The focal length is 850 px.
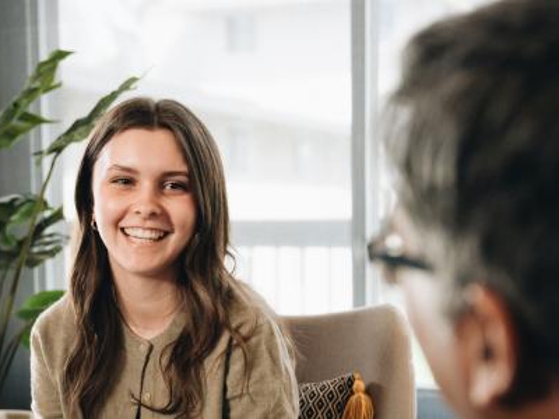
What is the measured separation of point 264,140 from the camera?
287 centimetres

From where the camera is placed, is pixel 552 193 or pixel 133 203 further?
pixel 133 203

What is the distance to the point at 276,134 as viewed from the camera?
285cm

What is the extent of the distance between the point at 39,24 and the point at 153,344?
5.76 feet

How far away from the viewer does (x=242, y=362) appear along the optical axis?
1.62 metres

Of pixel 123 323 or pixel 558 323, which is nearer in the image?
pixel 558 323

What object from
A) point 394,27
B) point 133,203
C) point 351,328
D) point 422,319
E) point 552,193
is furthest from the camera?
point 394,27

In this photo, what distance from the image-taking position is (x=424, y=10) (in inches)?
104

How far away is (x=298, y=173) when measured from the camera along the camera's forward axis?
2.84 meters

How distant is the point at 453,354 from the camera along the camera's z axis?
49 centimetres

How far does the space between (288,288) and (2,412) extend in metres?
1.00

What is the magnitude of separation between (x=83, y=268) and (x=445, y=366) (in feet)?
4.38

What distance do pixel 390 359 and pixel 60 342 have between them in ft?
2.30

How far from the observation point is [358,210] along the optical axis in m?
2.75

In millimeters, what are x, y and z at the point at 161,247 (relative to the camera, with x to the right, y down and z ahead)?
(-220, 72, 1603)

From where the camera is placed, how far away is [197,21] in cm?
291

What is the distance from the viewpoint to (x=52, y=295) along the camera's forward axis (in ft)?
7.92

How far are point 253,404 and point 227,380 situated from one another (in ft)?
0.23

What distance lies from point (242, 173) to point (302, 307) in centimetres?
51

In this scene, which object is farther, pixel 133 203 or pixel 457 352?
pixel 133 203

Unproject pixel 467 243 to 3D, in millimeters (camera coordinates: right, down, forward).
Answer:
(101, 18, 452)

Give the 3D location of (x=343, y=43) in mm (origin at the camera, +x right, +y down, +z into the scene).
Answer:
(204, -530, 2722)

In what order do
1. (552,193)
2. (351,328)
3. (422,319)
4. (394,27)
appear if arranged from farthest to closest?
(394,27) > (351,328) > (422,319) > (552,193)
